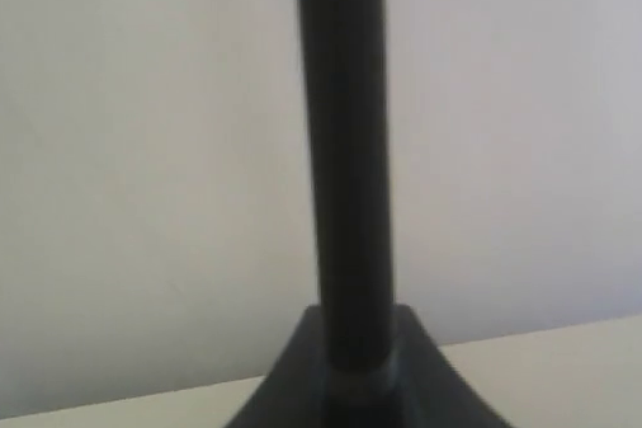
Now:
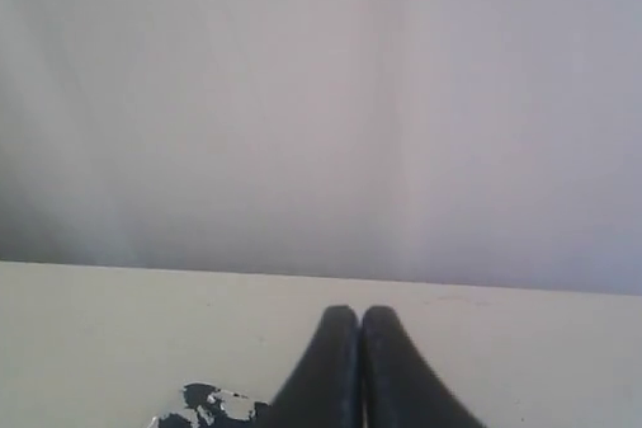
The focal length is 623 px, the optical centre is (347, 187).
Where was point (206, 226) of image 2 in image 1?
[92, 353]
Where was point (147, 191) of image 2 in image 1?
[14, 327]
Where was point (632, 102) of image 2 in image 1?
[518, 123]
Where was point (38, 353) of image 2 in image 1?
out of view
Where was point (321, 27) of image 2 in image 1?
[163, 106]
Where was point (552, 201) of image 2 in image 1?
[463, 244]
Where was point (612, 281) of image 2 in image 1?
[547, 316]
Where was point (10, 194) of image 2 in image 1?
out of view
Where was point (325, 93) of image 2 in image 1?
[187, 178]
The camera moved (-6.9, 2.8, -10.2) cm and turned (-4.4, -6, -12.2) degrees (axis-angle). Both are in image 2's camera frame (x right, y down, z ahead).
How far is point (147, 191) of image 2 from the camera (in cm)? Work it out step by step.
Match in image 1: (14, 327)
Lens distortion: small
Without the rotation = (14, 327) rotated by (4.4, 6, 12.2) degrees = (81, 210)
Disparity in x = 81 − 147 = -66 px
Pixels from centre = 81 − 347 = -266 px
Depth = (focal length × move right − pixels from centre × move ahead) ÷ disparity = (623 × (-6.9) − (-266) × (-10.2)) ÷ (-66) = (-4298.7 − 2713.2) ÷ (-66) = -7011.9 ÷ (-66) = 106.2 cm
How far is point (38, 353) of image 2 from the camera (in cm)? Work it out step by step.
Match in image 1: out of view, so can't triangulate
Depth ≈ 92.2 cm
